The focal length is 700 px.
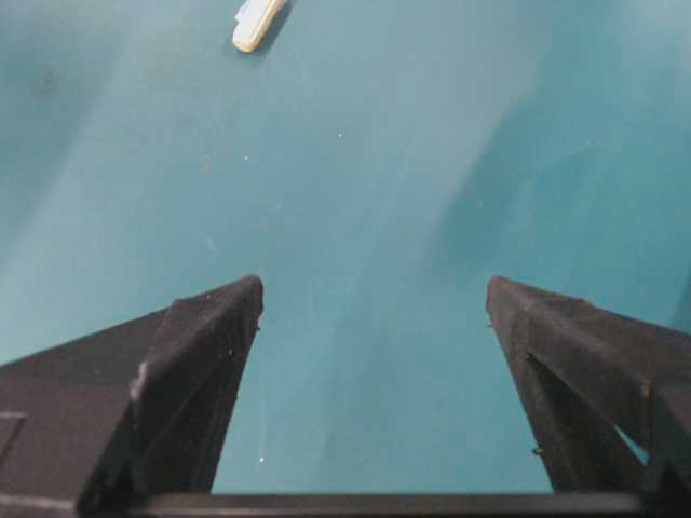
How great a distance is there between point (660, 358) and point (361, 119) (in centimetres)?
14.1

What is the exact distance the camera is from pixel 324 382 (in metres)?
0.206

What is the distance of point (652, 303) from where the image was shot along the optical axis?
22.9 cm

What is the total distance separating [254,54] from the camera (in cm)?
21.3

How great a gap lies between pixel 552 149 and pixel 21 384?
0.610 feet

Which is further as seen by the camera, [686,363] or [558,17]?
[558,17]

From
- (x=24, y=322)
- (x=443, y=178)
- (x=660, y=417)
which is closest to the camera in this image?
(x=660, y=417)

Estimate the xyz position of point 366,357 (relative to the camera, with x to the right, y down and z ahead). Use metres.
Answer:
(0.008, 0.027, 0.209)

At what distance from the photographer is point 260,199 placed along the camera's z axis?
0.685 ft

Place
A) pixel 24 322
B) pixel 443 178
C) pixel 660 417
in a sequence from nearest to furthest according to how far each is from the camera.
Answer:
pixel 660 417 → pixel 24 322 → pixel 443 178

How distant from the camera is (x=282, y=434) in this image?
202 millimetres

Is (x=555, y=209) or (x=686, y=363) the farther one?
(x=555, y=209)

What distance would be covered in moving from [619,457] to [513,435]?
0.102 m

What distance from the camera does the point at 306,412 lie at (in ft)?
0.669

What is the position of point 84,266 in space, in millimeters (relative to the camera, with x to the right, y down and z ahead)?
(-72, 0, 197)

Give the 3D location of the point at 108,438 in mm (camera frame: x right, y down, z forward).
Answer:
(-24, 18, 74)

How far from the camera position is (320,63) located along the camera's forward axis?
0.217 metres

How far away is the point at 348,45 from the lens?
0.219 metres

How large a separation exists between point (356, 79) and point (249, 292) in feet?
0.325

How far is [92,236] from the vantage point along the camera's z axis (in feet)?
0.652

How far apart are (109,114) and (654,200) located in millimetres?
175

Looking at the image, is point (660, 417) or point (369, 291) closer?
point (660, 417)

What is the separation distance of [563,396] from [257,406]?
10.0cm
